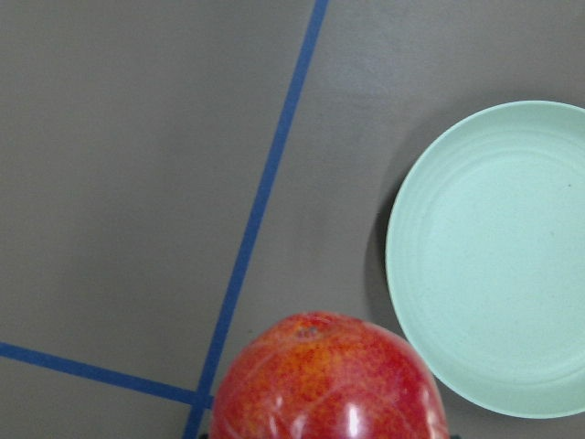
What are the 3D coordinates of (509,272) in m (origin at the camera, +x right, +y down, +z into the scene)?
(0.167, 0.042, 0.325)

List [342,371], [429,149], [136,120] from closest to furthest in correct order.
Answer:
[342,371] → [429,149] → [136,120]

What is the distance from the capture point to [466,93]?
1.117ft

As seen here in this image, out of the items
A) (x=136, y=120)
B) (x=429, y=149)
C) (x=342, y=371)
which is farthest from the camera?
(x=136, y=120)

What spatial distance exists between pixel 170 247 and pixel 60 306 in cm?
9.1

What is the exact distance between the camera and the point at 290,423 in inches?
5.63

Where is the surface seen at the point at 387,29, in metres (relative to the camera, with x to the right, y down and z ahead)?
(0.076, -0.152, 0.341)

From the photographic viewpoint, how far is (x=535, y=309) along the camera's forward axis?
325mm

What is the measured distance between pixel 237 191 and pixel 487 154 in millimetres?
197

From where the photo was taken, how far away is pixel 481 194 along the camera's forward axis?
1.076 ft

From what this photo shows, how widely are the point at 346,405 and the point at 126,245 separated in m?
0.229

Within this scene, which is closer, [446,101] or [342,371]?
[342,371]

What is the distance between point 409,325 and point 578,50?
0.882 feet

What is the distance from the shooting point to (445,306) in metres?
0.319

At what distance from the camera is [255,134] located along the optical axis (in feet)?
1.082

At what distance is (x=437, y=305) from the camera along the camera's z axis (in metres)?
0.318

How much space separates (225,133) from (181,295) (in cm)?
12.9

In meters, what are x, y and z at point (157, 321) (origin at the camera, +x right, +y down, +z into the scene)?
(-0.101, 0.078, 0.316)

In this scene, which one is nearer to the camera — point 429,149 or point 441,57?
point 429,149

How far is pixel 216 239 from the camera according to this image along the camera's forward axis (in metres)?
0.323

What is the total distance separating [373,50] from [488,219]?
0.161m

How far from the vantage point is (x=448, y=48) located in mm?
343

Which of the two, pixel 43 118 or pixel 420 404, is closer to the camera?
pixel 420 404
